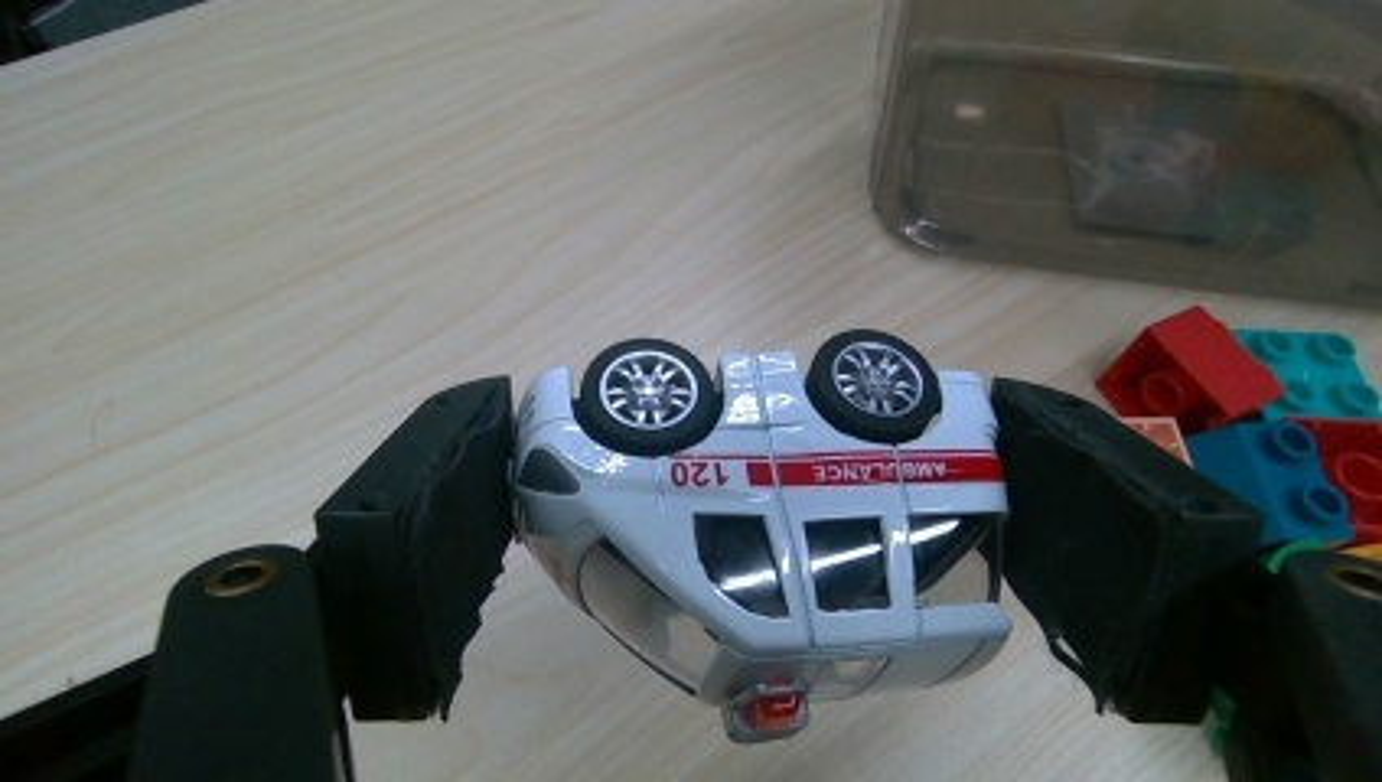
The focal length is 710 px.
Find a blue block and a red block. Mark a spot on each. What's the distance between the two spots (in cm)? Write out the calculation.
Blue block: pixel (1308, 356), depth: about 20.4 cm
Red block: pixel (1188, 376), depth: about 18.8 cm
Difference in the image plane: about 4.6 cm
Depth difference = 20.4 - 18.8 = 1.6 cm
Distance = sqrt(difference in the image plane^2 + depth difference^2) = sqrt(4.6^2 + 1.6^2) = 4.9 cm
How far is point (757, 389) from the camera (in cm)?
9.3
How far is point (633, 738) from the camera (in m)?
0.174
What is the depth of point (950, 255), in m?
0.248
